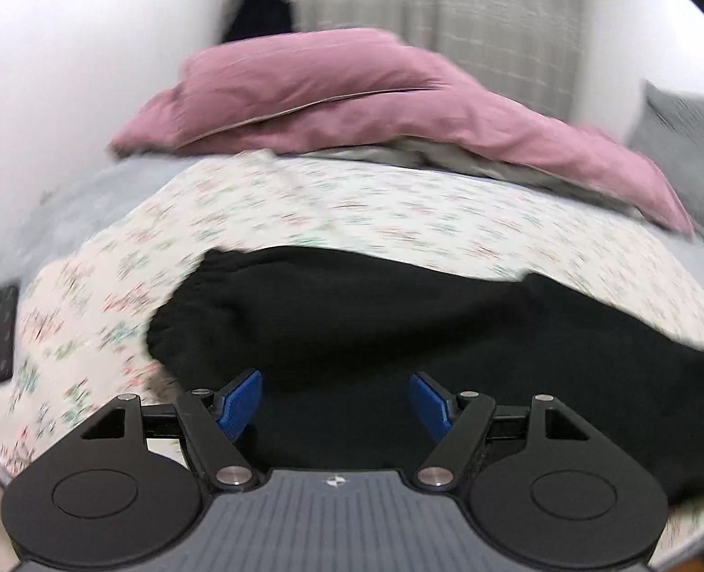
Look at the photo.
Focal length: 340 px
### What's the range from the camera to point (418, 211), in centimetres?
Point (418, 211) sits about 52 cm away.

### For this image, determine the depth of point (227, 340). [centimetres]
The depth is 19 cm.

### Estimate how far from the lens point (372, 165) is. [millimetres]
703 mm.

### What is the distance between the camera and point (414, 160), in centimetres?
It's 75 cm away.

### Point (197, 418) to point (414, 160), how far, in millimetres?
That's roughly 765 mm.

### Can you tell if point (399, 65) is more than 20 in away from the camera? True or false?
True.

